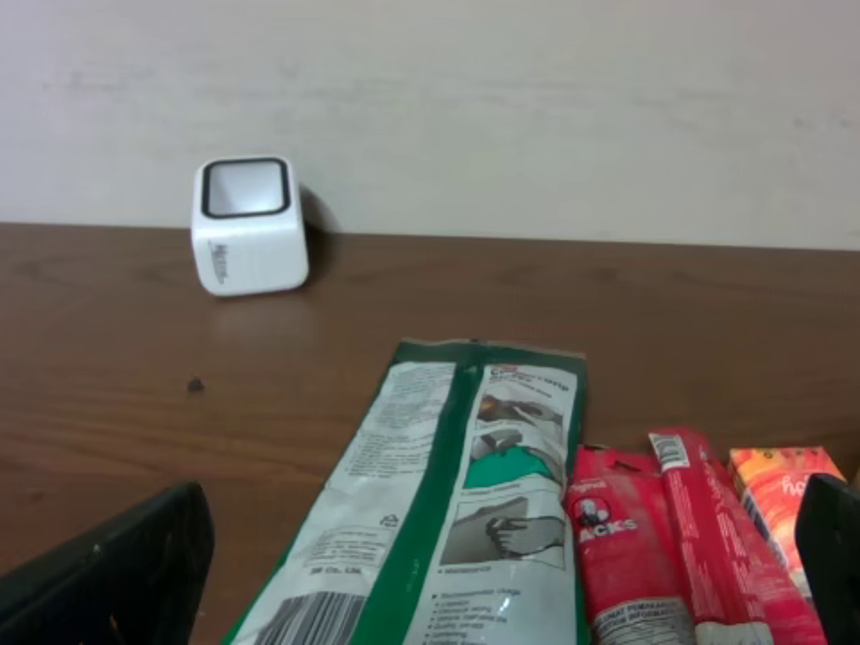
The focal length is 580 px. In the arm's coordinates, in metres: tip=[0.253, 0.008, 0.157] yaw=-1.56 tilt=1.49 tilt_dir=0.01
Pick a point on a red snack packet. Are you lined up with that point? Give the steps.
Red snack packet: pixel (663, 536)
Where the gripper would land if lowered vertically: below the image
Error right in the image ≈ 0.075 m
Error up in the image ≈ 0.115 m
Image right, in the arm's axes = (cos(yaw), sin(yaw)) = (cos(-1.56), sin(-1.56)) = (0.011, -1.000)
Image up, in the arm's axes = (-sin(yaw), cos(yaw)) = (1.000, 0.011)
Move = error right × image right + error up × image up = 0.075 × (0.011, -1.000) + 0.115 × (1.000, 0.011) = (0.116, -0.074) m
New position = tip + move = (0.253, 0.008) + (0.116, -0.074) = (0.369, -0.066) m
Length of the move = √(0.116² + (-0.074)²) = 0.138 m
Lined up (within 0.02 m)? 0.138 ≥ 0.02, so no
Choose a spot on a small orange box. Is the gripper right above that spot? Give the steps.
Small orange box: pixel (785, 493)
Where the gripper would land if lowered vertically: below the image
Error right in the image ≈ 0.144 m
Error up in the image ≈ 0.143 m
Image right, in the arm's axes = (cos(yaw), sin(yaw)) = (cos(-1.56), sin(-1.56)) = (0.011, -1.000)
Image up, in the arm's axes = (-sin(yaw), cos(yaw)) = (1.000, 0.011)
Move = error right × image right + error up × image up = 0.144 × (0.011, -1.000) + 0.143 × (1.000, 0.011) = (0.145, -0.142) m
New position = tip + move = (0.253, 0.008) + (0.145, -0.142) = (0.398, -0.134) m
Length of the move = √(0.145² + (-0.142)²) = 0.203 m
Lined up (within 0.02 m)? 0.203 ≥ 0.02, so no
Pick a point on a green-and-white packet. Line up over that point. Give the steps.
Green-and-white packet: pixel (448, 502)
Where the gripper would land if lowered vertically: below the image
Error right in the image ≈ -0.022 m
Error up in the image ≈ 0.126 m
Image right, in the arm's axes = (cos(yaw), sin(yaw)) = (cos(-1.56), sin(-1.56)) = (0.011, -1.000)
Image up, in the arm's axes = (-sin(yaw), cos(yaw)) = (1.000, 0.011)
Move = error right × image right + error up × image up = -0.022 × (0.011, -1.000) + 0.126 × (1.000, 0.011) = (0.126, 0.023) m
New position = tip + move = (0.253, 0.008) + (0.126, 0.023) = (0.379, 0.031) m
Length of the move = √(0.126² + 0.023²) = 0.128 m
Lined up already (within 0.02 m)? 0.128 ≥ 0.02, so no
